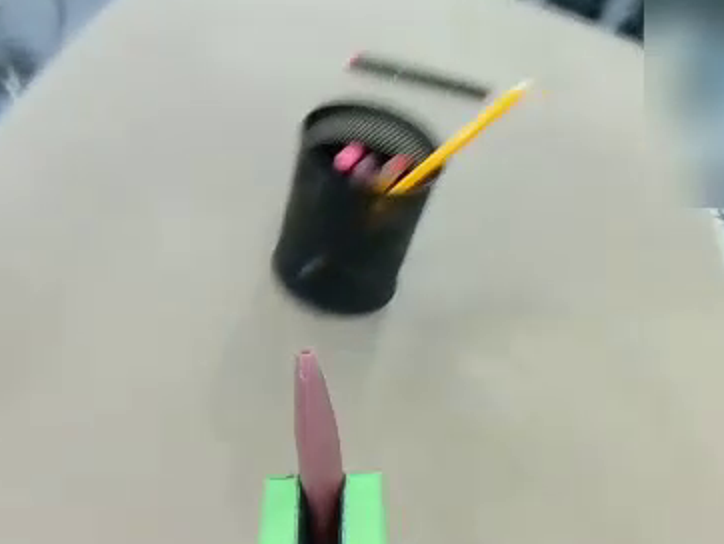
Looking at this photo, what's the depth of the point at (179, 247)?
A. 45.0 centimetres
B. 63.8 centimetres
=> A
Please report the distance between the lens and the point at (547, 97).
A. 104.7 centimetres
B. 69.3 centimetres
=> B
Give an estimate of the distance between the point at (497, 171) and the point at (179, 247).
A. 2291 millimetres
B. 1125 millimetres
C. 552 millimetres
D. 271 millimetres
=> D
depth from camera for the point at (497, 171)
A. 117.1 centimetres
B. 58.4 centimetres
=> B
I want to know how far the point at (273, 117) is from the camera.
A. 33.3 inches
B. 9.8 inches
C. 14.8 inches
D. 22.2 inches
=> D
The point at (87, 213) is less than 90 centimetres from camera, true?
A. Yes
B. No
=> A
